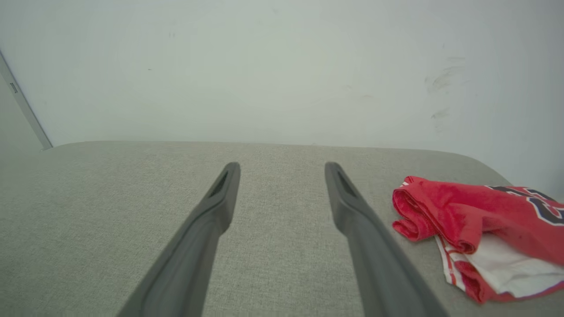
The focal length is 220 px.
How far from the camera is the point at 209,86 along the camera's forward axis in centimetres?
65.2

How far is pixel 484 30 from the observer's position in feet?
1.596

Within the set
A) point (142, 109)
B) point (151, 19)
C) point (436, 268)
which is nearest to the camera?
point (436, 268)

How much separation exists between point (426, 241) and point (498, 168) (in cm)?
63.0

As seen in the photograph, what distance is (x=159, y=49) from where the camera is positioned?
2.052 feet

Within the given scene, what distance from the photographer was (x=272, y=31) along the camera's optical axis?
560 millimetres

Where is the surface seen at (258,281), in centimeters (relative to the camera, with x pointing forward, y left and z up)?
(21.2, 2.2, -12.4)

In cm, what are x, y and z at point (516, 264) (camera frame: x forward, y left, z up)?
(19.6, -23.1, -10.6)

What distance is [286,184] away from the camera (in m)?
0.346

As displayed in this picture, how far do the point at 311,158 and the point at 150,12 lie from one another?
1.993ft

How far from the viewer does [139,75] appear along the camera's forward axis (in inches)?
26.55

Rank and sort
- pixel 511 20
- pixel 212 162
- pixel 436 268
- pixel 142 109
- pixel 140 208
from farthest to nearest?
pixel 142 109
pixel 511 20
pixel 212 162
pixel 140 208
pixel 436 268

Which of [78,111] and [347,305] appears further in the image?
[78,111]

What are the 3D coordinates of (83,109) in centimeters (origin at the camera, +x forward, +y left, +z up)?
(77.8, 73.7, 17.8)

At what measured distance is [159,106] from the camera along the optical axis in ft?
2.333

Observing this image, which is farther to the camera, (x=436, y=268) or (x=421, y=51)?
(x=421, y=51)

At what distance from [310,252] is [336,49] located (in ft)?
1.684

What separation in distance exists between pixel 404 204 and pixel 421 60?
0.455m

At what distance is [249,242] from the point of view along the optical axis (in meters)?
0.251

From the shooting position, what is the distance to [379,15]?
51.0cm

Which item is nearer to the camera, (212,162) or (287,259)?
(287,259)

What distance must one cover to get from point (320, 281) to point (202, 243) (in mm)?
182

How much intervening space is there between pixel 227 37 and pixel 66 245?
1.830ft
